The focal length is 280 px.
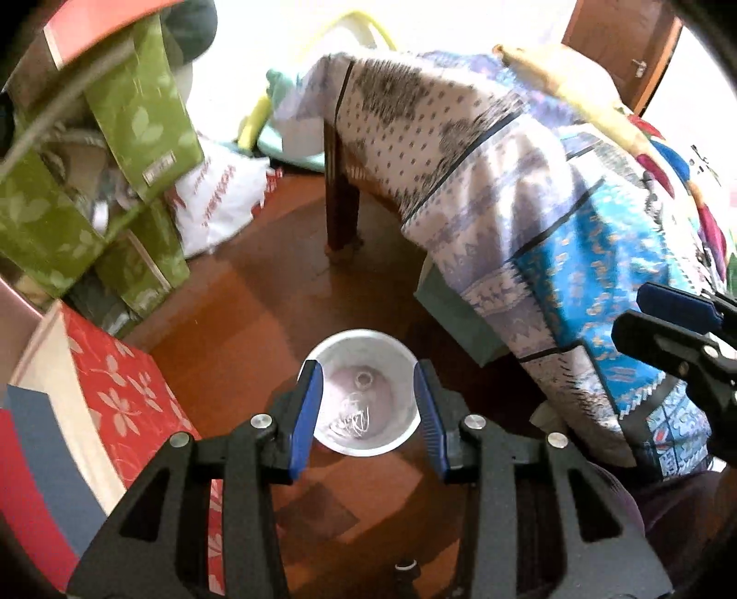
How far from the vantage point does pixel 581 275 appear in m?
0.23

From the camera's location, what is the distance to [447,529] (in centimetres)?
44.0

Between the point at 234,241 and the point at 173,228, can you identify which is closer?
the point at 173,228

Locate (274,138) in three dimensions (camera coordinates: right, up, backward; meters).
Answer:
(-0.292, 0.489, -0.739)

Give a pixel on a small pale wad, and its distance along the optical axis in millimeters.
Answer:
(364,379), 540 millimeters

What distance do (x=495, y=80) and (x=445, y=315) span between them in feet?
1.57

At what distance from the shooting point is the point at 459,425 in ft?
0.25

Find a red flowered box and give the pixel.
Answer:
(115,396)

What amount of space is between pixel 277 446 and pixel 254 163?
0.75 m

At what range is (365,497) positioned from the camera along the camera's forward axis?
0.47 meters

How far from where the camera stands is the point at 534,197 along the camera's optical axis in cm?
22.6

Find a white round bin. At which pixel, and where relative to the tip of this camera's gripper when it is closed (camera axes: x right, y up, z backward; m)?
[369, 341], offset (0.000, -0.032, -0.297)

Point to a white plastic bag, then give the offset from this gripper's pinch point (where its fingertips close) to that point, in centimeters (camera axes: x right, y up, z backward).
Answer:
(221, 203), offset (-37.3, 27.3, -48.7)

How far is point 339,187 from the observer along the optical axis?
19.72 inches

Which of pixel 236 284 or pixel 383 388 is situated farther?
pixel 236 284

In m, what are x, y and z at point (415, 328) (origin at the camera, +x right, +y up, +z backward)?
(0.105, -0.070, -0.639)

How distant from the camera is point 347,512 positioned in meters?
0.45

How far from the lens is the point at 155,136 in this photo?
274 mm

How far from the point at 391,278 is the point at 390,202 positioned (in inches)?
13.29

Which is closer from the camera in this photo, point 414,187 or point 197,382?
point 414,187

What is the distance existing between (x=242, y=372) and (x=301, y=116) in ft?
1.69
